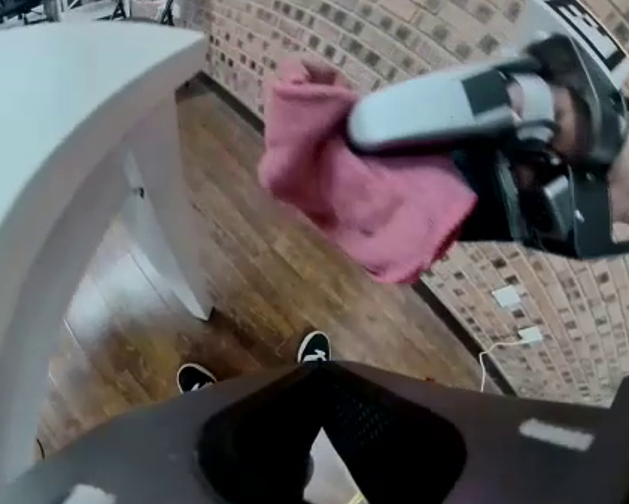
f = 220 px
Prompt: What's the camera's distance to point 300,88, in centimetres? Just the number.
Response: 11.2

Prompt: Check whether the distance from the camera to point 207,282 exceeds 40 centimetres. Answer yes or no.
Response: Yes

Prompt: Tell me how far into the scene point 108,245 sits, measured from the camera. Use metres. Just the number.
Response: 0.653

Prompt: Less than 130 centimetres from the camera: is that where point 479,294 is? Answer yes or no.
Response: Yes

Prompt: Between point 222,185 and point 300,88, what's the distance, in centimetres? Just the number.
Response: 91.3

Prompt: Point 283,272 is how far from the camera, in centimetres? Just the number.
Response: 86.4

